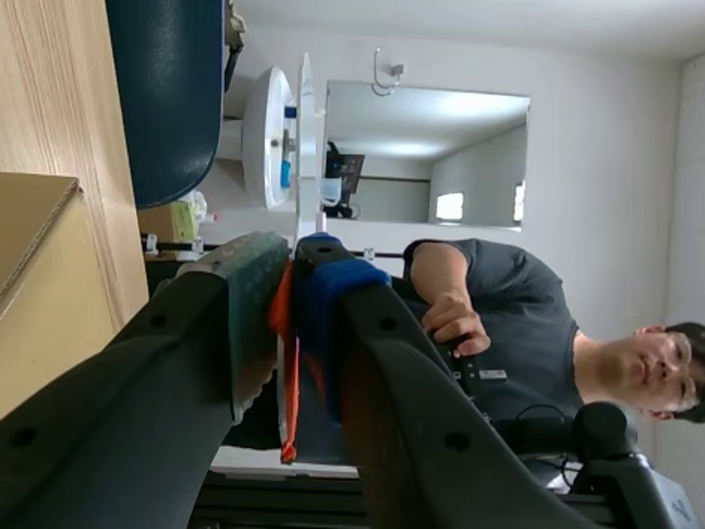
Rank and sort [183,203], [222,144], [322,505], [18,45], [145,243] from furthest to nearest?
[222,144]
[183,203]
[145,243]
[322,505]
[18,45]

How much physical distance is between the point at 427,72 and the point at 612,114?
821 mm

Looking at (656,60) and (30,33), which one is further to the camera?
(656,60)

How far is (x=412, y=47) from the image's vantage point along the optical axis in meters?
2.480

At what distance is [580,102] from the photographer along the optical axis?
249.6cm

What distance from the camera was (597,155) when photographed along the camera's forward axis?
2.510 metres

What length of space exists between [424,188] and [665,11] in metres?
1.302

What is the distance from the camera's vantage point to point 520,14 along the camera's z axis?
7.102ft

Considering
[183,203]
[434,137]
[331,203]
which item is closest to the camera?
[183,203]

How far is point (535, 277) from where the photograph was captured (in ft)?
3.574

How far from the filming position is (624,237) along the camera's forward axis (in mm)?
2528

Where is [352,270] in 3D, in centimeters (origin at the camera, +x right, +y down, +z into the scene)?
(0.0, 0.1, 10.4)

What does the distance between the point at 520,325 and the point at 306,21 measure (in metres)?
1.807

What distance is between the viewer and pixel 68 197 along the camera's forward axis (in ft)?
0.558

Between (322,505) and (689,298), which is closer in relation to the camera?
(322,505)

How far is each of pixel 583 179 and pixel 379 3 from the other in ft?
3.735

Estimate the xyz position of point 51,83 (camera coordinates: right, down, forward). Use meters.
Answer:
(-0.192, -0.115, 0.364)

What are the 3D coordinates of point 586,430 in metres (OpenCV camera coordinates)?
(0.371, 0.264, 0.941)

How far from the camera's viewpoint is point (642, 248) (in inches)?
99.56

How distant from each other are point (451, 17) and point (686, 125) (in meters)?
1.106

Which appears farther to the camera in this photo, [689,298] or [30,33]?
[689,298]

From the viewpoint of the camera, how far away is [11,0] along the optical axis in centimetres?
30.9

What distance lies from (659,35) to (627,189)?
0.635 metres
